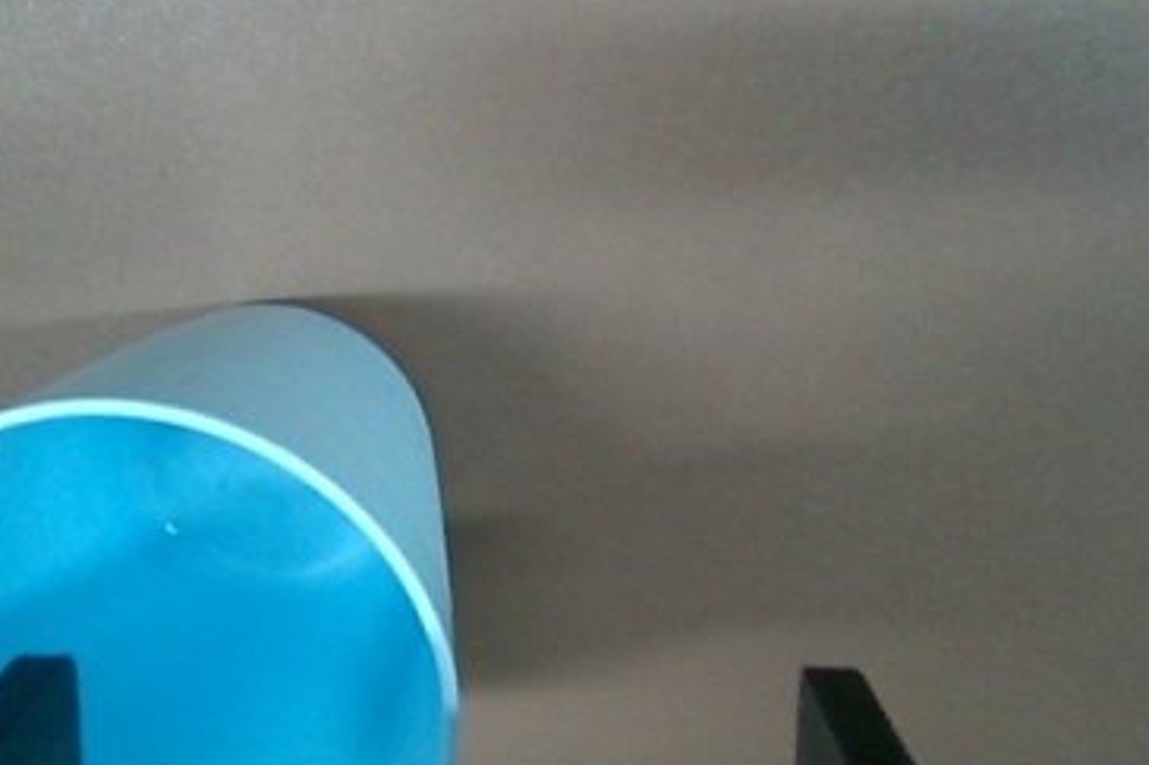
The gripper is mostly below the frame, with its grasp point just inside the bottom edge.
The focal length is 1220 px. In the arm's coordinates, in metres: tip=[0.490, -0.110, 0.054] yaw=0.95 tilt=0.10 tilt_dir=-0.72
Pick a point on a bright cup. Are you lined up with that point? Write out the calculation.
Bright cup: pixel (209, 517)
Going straight down, the gripper lands at: (440, 733)
Error right in the image: about -0.046 m
Error up in the image: about 0.008 m
Image right, in the arm's axes = (cos(yaw), sin(yaw)) = (cos(0.95), sin(0.95)) = (0.582, 0.813)
Image up, in the arm's axes = (-sin(yaw), cos(yaw)) = (-0.813, 0.582)
Move = error right * image right + error up * image up = -0.046 * (0.582, 0.813) + 0.008 * (-0.813, 0.582) = (-0.033, -0.033) m
Target = tip + move = (0.490, -0.110) + (-0.033, -0.033) = (0.457, -0.143) m
Length of the move = sqrt((-0.033)^2 + (-0.033)^2) = 0.047 m
Lined up (within 0.02 m)? 0.047 >= 0.02, so no
